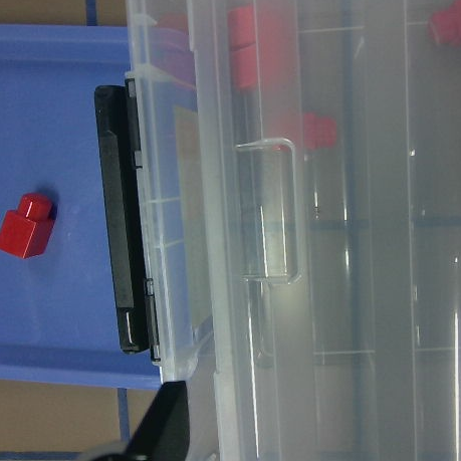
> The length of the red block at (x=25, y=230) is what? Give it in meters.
0.059 m
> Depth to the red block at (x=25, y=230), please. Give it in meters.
0.428 m
